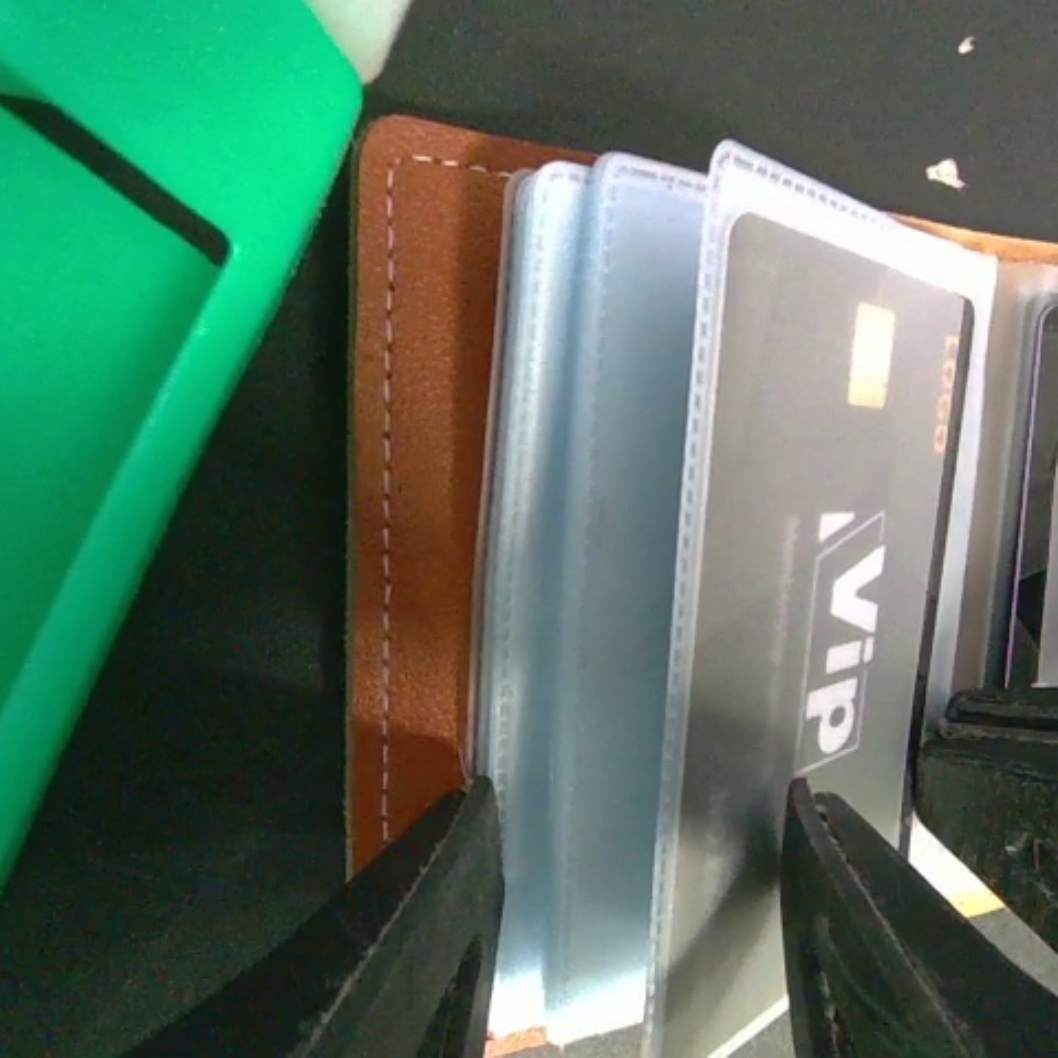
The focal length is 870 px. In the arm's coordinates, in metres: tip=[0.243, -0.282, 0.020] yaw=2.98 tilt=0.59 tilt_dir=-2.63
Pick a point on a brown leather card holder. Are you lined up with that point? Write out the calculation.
Brown leather card holder: at (404, 508)
Spot straight below the gripper: (642, 834)
Error right in the picture ~ -0.023 m
Error up in the picture ~ 0.037 m
Picture right, in the arm's axes = (cos(yaw), sin(yaw)) = (cos(2.98), sin(2.98)) = (-0.987, 0.161)
Picture up, in the arm's axes = (-sin(yaw), cos(yaw)) = (-0.161, -0.987)
Move = error right * picture right + error up * picture up = -0.023 * (-0.987, 0.161) + 0.037 * (-0.161, -0.987) = (0.017, -0.040) m
Target = tip + move = (0.243, -0.282) + (0.017, -0.040) = (0.260, -0.322) m
Distance to move = sqrt(0.017**2 + (-0.040)**2) = 0.043 m
Lined up (within 0.02 m)? 0.043 >= 0.02, so no
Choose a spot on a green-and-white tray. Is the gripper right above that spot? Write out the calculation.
Green-and-white tray: at (84, 486)
Spot straight below the gripper: (642, 834)
Error right in the picture ~ -0.048 m
Error up in the picture ~ 0.040 m
Picture right, in the arm's axes = (cos(yaw), sin(yaw)) = (cos(2.98), sin(2.98)) = (-0.987, 0.161)
Picture up, in the arm's axes = (-sin(yaw), cos(yaw)) = (-0.161, -0.987)
Move = error right * picture right + error up * picture up = -0.048 * (-0.987, 0.161) + 0.040 * (-0.161, -0.987) = (0.041, -0.047) m
Target = tip + move = (0.243, -0.282) + (0.041, -0.047) = (0.284, -0.329) m
Distance to move = sqrt(0.041**2 + (-0.047)**2) = 0.062 m
Lined up (within 0.02 m)? 0.062 >= 0.02, so no
